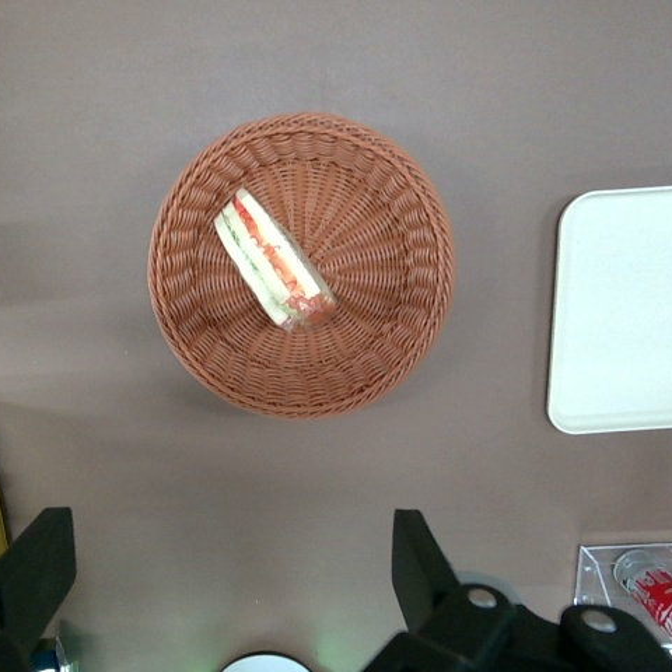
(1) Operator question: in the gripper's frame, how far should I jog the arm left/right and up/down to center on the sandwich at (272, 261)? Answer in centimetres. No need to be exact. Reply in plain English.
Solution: The sideways and vertical offset from the gripper's axis to the sandwich at (272, 261) is 1 centimetre right and 7 centimetres up.
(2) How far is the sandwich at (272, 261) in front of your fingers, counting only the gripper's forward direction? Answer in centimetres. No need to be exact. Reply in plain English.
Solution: Moving straight along its axis, the tool tip reaches the level of the sandwich at (272, 261) after 33 centimetres.
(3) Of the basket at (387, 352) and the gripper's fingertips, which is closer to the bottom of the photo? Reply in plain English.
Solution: The gripper's fingertips are nearer the bottom of the photo than the basket at (387, 352).
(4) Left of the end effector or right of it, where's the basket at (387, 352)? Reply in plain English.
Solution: Compared with the jaws, the basket at (387, 352) is off to the right.
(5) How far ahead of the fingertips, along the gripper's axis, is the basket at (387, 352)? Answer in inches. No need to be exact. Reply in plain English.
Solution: The forward distance from the fingertips along the gripper's axis to the basket at (387, 352) is 16 inches.
